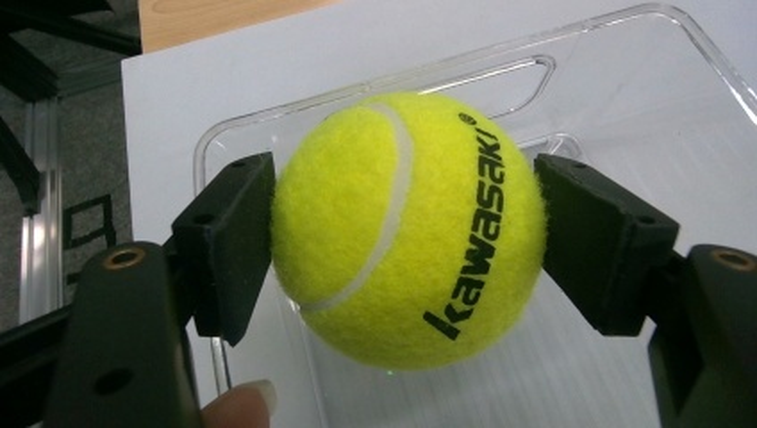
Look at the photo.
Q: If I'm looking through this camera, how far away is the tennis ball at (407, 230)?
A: 8 cm
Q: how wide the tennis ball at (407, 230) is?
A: 7 cm
